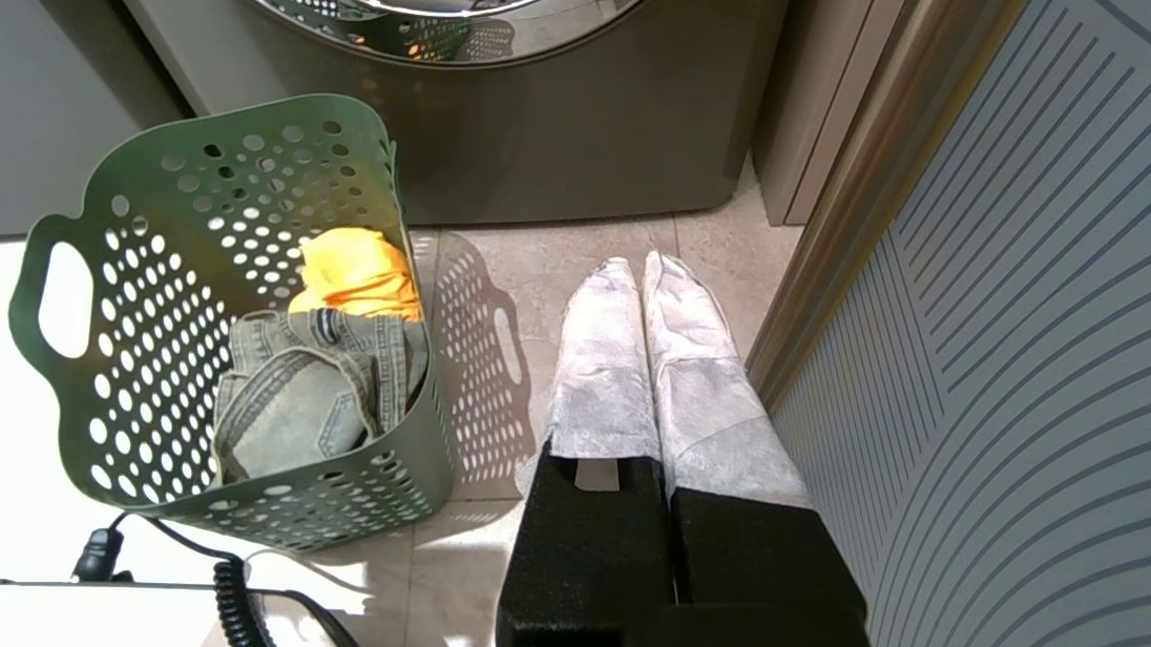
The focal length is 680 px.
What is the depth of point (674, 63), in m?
0.723
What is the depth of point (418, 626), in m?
0.689
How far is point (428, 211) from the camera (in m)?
0.918
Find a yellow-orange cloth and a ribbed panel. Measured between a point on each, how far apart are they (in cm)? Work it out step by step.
Yellow-orange cloth: at (354, 276), depth: about 76.2 cm
Ribbed panel: at (1063, 345), depth: about 27.0 cm
Offset across the image: about 45.4 cm
Depth offset = 76.2 - 27.0 = 49.2 cm
Straight-line distance = sqrt(offset across the image^2 + depth offset^2) = sqrt(45.4^2 + 49.2^2) = 66.9 cm
